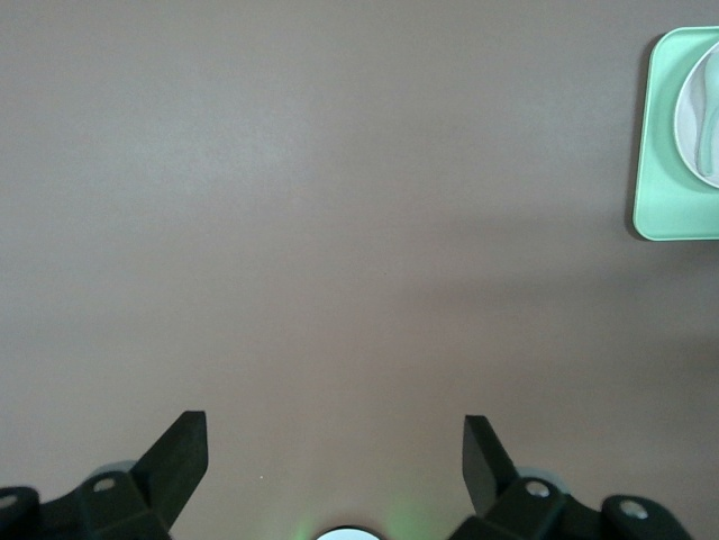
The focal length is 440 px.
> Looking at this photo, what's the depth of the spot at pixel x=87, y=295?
~25 in
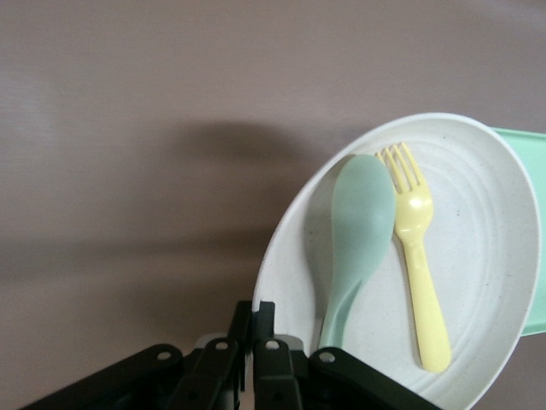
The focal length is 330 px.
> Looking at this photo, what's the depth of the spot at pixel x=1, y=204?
~9 in
